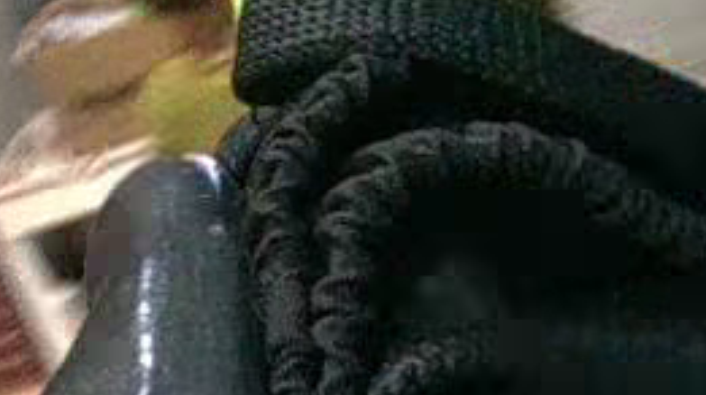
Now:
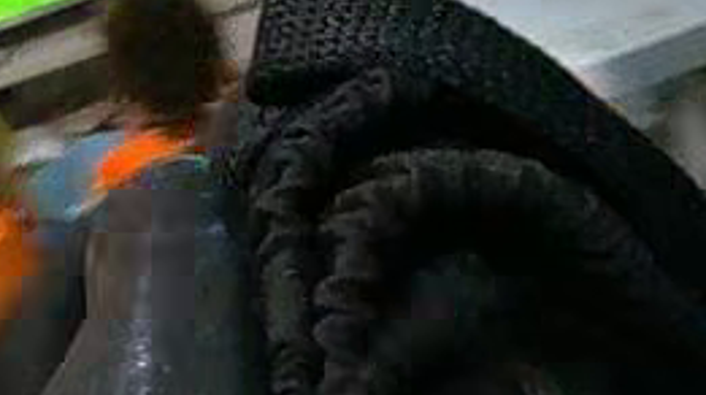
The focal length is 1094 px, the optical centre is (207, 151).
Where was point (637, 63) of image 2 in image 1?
out of view
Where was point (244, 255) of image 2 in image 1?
on the gripper
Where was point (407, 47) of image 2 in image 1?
on the gripper
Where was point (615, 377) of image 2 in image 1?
on the gripper
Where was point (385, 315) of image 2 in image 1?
on the gripper
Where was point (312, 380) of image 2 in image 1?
on the gripper
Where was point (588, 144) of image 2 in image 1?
on the gripper
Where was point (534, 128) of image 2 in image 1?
on the gripper
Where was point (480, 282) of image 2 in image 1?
on the gripper
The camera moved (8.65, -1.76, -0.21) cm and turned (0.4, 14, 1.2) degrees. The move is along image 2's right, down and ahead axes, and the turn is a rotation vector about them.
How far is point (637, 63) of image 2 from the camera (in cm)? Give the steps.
In image 1: out of view, so can't triangulate
Estimated depth: about 102.7 cm
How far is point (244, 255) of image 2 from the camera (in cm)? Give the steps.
In image 1: it moves with the camera, so can't triangulate
Estimated depth: about 6.9 cm
